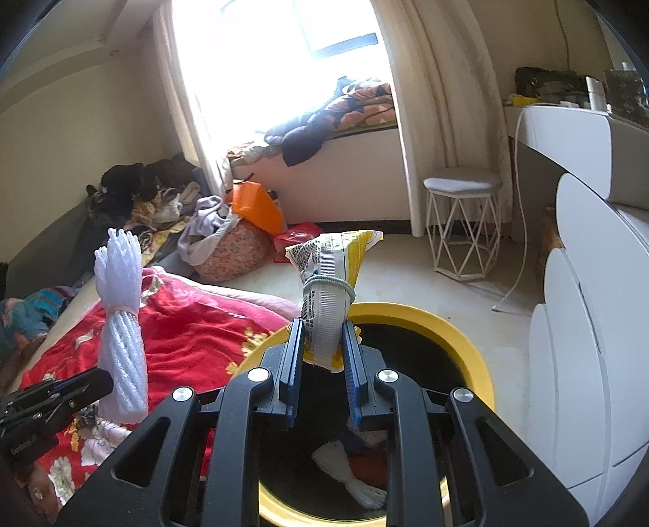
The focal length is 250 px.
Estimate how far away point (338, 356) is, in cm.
11.7
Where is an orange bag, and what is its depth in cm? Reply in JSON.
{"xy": [253, 204], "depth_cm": 151.1}
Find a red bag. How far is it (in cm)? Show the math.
Pixel: (300, 233)
Edges: (273, 257), (311, 222)
Span in pixels = √((311 − 273)² + (257 − 222)²) = 52 px
Actual span ≈ 34.9 cm
Depth = focal length × actual span ÷ span in pixels = 250 × 34.9 ÷ 52 = 167.8 cm
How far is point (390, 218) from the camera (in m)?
1.474
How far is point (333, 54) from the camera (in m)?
1.513
